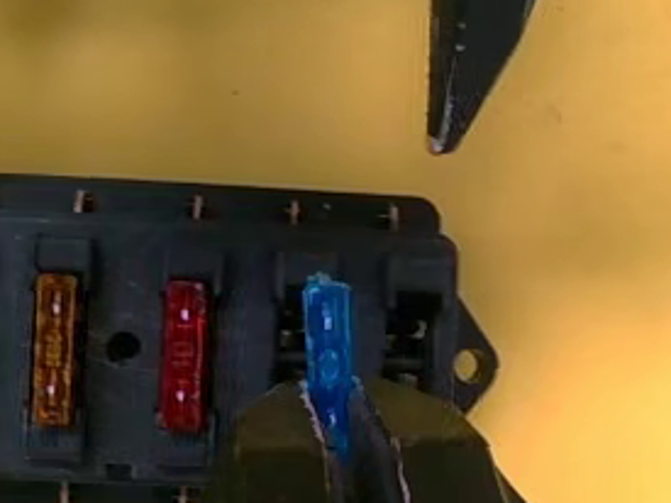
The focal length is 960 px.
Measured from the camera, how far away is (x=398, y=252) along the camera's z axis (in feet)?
0.452

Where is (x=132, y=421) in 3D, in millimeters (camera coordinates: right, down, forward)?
(-28, 24, 130)

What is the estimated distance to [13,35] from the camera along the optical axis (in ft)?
0.503

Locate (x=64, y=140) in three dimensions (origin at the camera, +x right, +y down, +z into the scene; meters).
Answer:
(-0.044, -0.018, 0.153)

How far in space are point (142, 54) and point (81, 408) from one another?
60mm

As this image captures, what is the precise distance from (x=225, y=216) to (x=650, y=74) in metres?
0.078

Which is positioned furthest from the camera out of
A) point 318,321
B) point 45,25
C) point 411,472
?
point 45,25

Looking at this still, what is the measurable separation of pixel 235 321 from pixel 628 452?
7.3 centimetres

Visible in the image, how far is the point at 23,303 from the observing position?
0.422 ft

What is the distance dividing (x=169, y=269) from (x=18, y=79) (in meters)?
0.047

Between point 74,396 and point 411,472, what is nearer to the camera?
point 411,472

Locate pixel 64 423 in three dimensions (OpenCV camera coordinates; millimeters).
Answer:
(-37, 23, 126)

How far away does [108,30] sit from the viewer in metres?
0.156

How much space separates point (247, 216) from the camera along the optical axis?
5.61 inches

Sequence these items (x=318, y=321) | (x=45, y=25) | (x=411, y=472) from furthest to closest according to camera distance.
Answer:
(x=45, y=25) → (x=318, y=321) → (x=411, y=472)

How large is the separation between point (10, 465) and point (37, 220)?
0.034 m

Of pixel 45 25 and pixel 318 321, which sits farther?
pixel 45 25

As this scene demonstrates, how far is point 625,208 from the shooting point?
166mm

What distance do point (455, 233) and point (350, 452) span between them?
7.6 centimetres

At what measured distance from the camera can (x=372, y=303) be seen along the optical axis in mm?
137

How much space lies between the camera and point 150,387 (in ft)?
0.430

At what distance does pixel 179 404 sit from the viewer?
0.420 feet
